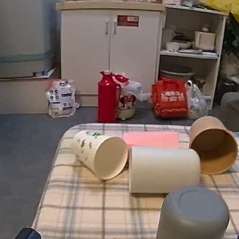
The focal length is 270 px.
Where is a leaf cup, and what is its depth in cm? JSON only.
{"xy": [100, 154], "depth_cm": 41.0}
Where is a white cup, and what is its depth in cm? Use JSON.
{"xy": [163, 169], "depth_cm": 38.2}
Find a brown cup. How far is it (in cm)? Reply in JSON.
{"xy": [213, 144], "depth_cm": 52.7}
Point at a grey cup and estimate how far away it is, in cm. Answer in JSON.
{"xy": [189, 236], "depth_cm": 23.7}
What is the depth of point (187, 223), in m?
0.235
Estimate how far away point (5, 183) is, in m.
1.199
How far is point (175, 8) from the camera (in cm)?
168.4
